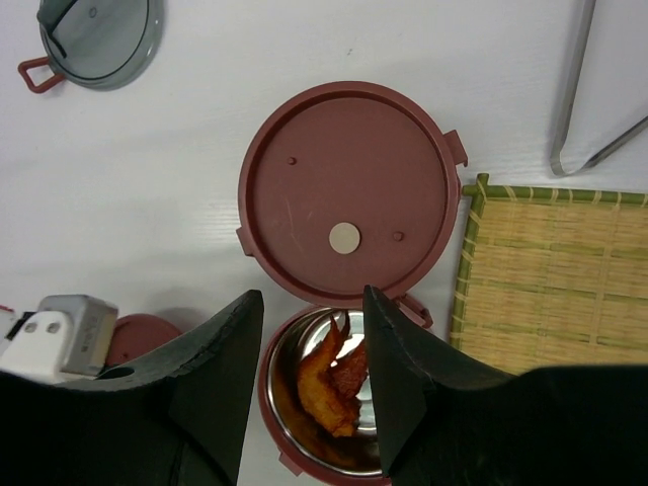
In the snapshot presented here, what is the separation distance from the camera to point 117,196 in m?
0.422

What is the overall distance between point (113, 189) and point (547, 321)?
0.431 m

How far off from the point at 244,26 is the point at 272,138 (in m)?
0.169

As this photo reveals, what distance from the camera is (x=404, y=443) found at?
0.077m

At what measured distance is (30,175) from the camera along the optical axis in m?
0.452

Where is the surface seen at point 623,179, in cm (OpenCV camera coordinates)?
(22.3, -4.9, 29.7)

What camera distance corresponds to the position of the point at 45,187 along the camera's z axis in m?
0.448

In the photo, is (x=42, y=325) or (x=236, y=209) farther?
(x=236, y=209)

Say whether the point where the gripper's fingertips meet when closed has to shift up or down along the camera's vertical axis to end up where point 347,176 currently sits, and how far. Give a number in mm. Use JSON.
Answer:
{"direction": "up", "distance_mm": 65}

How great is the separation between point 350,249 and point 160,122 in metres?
0.263

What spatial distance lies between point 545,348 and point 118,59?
0.471 m

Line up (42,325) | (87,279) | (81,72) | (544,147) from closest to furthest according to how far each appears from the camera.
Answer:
1. (42,325)
2. (544,147)
3. (81,72)
4. (87,279)

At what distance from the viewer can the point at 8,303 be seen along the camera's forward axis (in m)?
0.475

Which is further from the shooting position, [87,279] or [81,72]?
[87,279]

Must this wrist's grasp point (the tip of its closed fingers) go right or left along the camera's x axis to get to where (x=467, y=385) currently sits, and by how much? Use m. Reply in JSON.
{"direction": "right", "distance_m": 0.027}

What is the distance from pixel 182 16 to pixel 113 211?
21.0 centimetres

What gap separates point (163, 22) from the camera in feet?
1.293

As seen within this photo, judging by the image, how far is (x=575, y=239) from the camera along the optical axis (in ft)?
0.994

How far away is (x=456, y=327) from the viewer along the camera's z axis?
32.7 centimetres

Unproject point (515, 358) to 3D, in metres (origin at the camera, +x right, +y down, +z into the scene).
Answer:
(0.152, 0.091, 0.319)

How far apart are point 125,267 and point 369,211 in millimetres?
296

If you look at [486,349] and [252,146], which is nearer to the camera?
[252,146]

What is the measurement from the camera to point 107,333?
244 mm

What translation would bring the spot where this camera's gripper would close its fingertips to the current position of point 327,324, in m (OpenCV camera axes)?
(0.007, 0.049, 0.200)

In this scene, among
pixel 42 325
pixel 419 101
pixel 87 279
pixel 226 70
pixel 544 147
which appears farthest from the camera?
pixel 87 279

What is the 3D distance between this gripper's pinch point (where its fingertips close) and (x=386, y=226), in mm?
122

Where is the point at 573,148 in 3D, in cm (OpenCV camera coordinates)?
(19.1, -7.5, 30.5)
